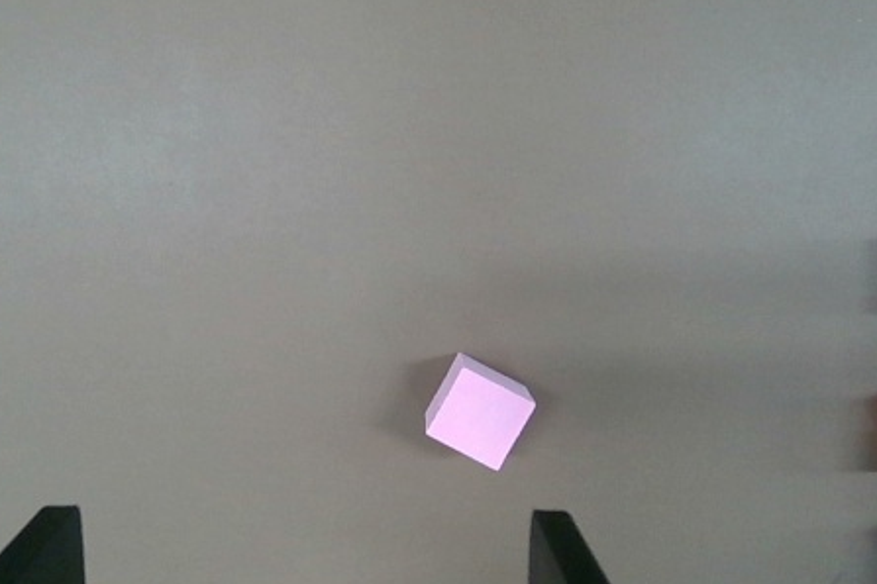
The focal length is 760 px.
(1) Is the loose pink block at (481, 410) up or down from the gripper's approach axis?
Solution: down
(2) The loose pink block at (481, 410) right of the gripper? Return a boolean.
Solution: True
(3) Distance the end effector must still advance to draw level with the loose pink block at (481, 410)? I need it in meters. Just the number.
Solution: 0.409
